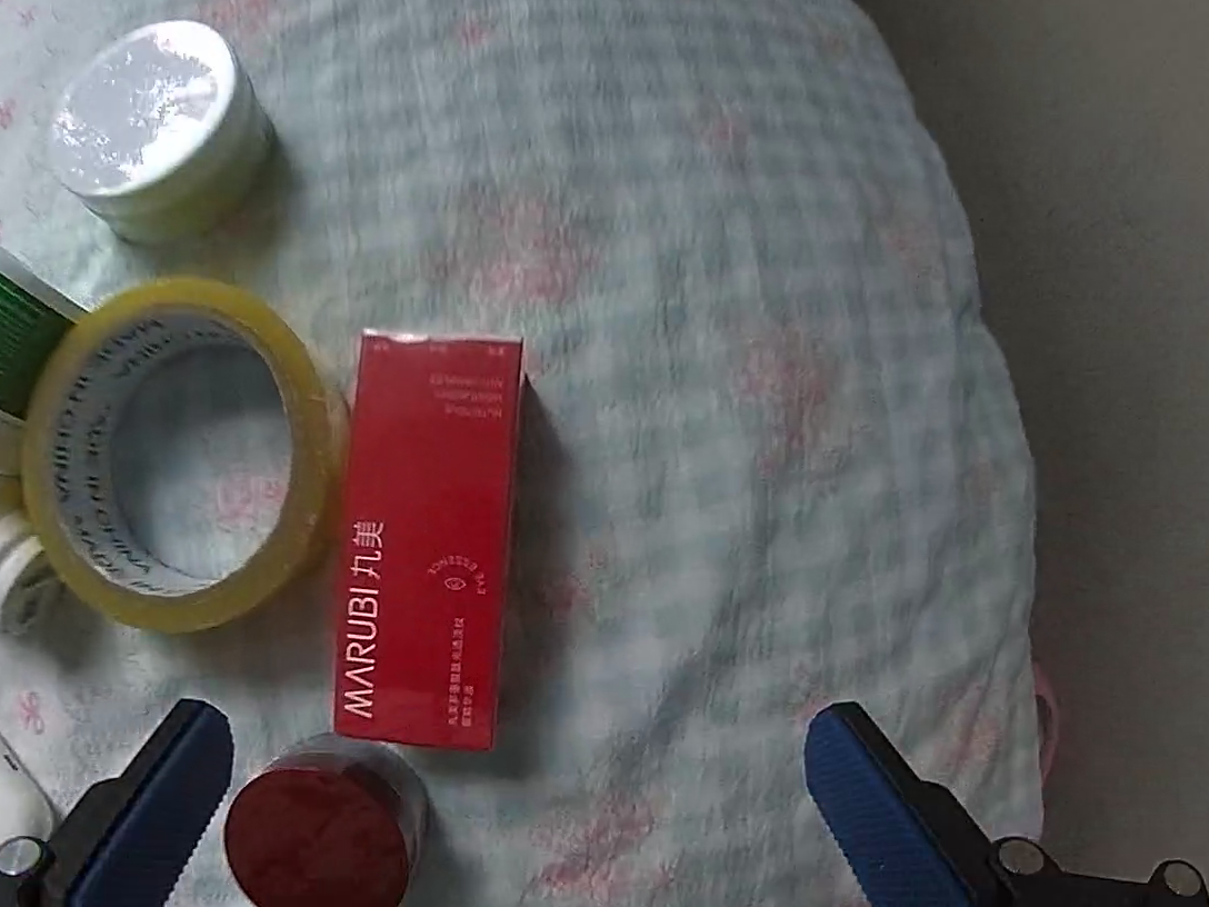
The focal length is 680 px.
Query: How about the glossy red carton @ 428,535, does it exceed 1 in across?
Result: Yes.
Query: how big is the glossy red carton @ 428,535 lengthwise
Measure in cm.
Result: About 10.9 cm, I think.
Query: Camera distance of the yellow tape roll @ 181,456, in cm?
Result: Roughly 21.1 cm.
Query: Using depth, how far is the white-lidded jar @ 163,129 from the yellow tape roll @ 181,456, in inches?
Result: They're about 4.4 in apart.
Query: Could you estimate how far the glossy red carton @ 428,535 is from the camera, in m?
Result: 0.176 m, roughly.
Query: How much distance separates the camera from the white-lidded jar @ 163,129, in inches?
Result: The depth is 6.8 in.
